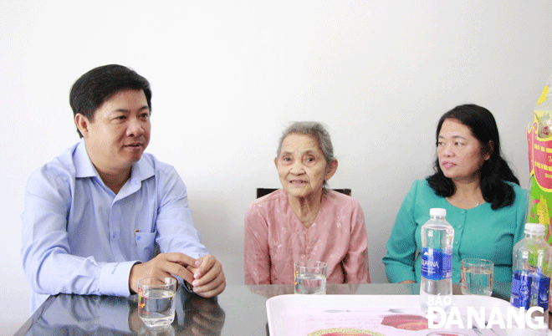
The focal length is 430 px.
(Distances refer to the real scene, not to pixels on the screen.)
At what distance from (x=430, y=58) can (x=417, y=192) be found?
0.72m

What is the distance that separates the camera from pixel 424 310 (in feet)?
3.34

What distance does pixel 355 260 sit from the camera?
172 cm

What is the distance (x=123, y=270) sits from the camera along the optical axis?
113 centimetres

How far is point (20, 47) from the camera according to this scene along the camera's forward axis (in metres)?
1.97

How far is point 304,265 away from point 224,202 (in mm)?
1060

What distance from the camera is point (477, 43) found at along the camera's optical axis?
220cm

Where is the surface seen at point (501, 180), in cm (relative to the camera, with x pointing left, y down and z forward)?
(-98, 5, 186)

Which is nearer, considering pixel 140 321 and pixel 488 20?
pixel 140 321

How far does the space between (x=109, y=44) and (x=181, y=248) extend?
1.14m

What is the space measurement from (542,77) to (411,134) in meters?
0.77

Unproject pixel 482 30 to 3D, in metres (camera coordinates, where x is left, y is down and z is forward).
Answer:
(-1.06, -0.71, 2.20)

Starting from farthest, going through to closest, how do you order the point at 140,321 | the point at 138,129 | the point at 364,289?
the point at 138,129, the point at 364,289, the point at 140,321

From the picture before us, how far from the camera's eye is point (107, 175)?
1.56 meters

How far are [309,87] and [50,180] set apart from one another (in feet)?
4.11

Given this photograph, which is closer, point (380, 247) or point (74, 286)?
point (74, 286)

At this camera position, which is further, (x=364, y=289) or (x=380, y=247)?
(x=380, y=247)

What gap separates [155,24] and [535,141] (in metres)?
1.67

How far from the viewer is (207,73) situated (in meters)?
2.07

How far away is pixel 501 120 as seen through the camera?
7.38 feet

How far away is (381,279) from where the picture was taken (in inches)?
88.8

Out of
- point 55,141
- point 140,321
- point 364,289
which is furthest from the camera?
point 55,141

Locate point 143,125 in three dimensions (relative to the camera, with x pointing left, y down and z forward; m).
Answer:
(0.47, -0.15, 1.53)
